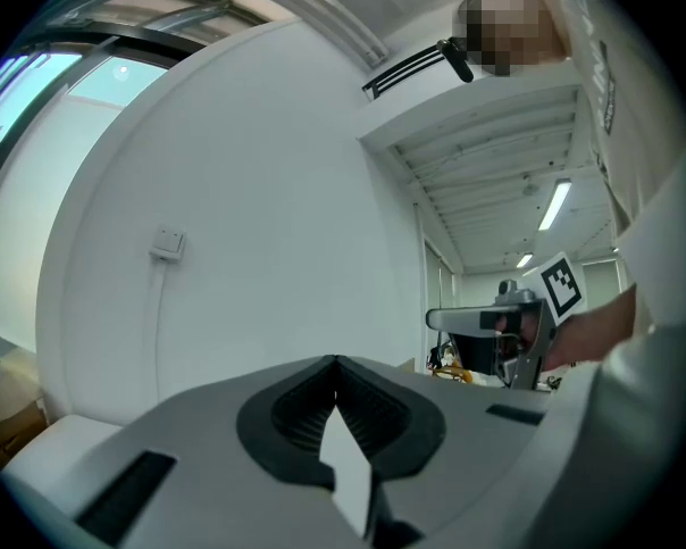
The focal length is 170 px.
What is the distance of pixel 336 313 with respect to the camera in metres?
0.746

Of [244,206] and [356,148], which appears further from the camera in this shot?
[356,148]

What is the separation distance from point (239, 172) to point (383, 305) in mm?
988

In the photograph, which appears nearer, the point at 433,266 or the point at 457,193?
the point at 457,193

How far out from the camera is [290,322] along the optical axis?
57.4 centimetres

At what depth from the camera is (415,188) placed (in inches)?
62.54

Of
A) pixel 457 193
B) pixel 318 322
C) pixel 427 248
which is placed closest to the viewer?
pixel 318 322

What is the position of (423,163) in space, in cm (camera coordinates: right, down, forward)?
(81.2, -111.7, 146.3)

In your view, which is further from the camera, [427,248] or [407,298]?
[427,248]

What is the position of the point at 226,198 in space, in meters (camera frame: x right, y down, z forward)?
(-0.363, -0.240, 0.446)

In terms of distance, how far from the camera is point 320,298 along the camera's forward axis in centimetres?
69.0

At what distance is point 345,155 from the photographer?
3.073 ft

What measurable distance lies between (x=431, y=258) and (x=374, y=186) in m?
1.891

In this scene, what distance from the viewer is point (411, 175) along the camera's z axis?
5.034 ft

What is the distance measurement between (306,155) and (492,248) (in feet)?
12.698

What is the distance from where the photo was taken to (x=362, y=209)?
3.250 feet

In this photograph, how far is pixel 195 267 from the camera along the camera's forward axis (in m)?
0.377

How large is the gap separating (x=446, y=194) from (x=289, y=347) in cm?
231.2

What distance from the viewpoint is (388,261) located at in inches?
45.49

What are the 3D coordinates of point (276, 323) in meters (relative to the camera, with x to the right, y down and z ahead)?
(-0.221, 0.164, 0.537)

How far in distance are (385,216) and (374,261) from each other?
0.417 meters

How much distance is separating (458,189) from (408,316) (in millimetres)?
1624

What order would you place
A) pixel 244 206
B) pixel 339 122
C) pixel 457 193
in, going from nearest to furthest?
1. pixel 244 206
2. pixel 339 122
3. pixel 457 193
